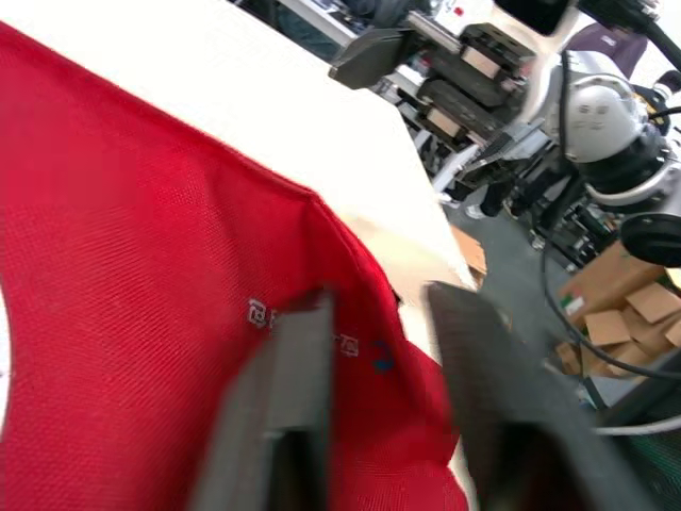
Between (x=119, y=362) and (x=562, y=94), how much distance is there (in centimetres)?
27.6

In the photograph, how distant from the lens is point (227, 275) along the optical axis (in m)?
0.099

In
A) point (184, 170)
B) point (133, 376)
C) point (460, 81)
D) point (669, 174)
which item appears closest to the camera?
point (133, 376)

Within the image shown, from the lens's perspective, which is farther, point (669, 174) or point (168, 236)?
point (669, 174)

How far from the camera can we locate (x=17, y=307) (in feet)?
0.235

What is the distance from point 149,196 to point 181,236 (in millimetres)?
12

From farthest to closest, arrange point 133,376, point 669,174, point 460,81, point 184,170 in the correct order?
point 669,174
point 460,81
point 184,170
point 133,376

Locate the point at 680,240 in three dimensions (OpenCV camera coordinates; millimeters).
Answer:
(255, -16, 308)

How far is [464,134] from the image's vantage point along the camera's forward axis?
221 millimetres

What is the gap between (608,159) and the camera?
0.296 m

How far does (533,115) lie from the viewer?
0.221m

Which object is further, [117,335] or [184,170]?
[184,170]

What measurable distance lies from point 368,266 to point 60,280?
0.062m

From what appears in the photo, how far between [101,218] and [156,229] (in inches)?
0.44

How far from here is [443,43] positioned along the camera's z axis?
0.214m

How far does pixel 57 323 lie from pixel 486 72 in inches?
8.30

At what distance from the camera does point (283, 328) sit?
0.071 metres

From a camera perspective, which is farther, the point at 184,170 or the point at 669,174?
the point at 669,174

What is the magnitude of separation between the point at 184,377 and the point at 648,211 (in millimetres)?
363

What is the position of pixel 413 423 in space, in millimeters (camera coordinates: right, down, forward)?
(17, 38, 97)

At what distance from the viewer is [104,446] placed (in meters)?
0.067

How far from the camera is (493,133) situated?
0.210 metres

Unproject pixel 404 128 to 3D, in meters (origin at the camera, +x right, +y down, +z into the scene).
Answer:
(0.080, -0.166, 0.522)
